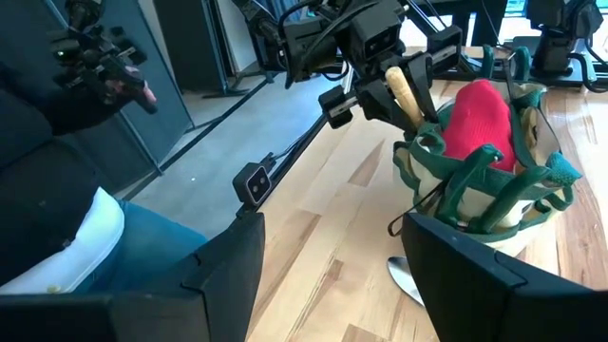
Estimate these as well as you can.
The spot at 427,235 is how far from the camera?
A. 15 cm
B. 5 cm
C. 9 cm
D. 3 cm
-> C. 9 cm
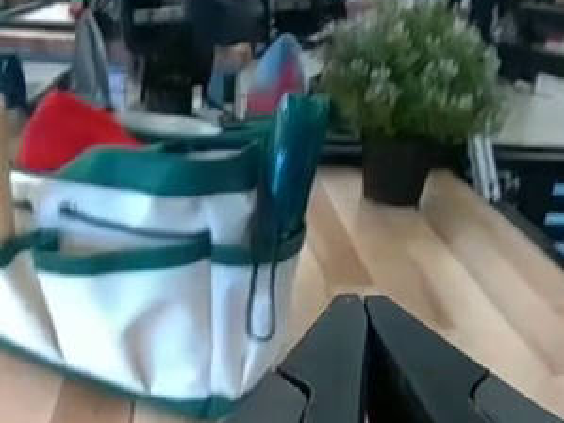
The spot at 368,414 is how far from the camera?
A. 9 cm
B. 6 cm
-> A. 9 cm
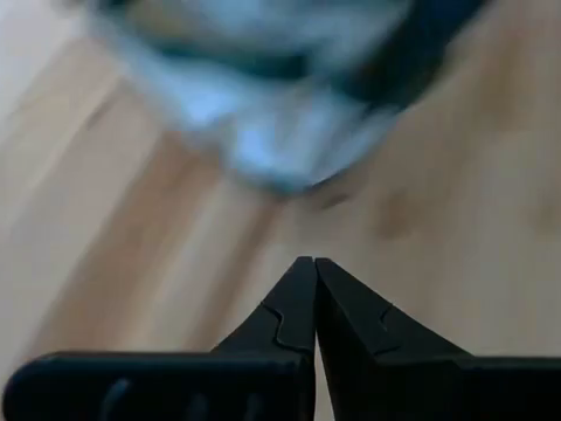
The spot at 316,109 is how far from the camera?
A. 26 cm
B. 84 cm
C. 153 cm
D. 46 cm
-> A. 26 cm
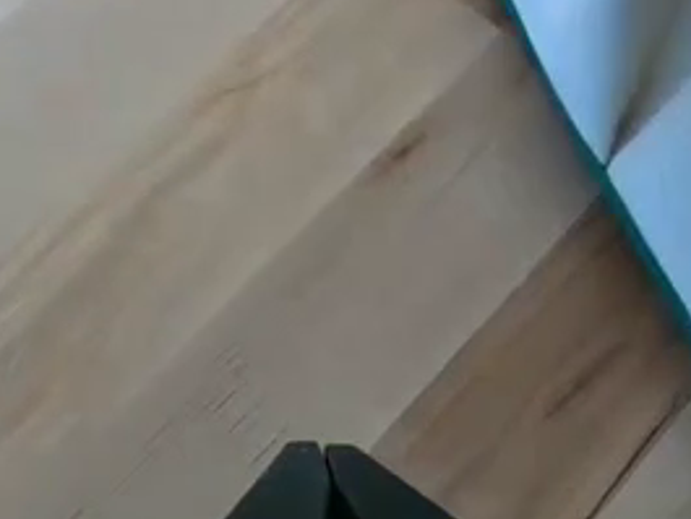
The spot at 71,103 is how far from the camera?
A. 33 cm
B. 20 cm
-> B. 20 cm
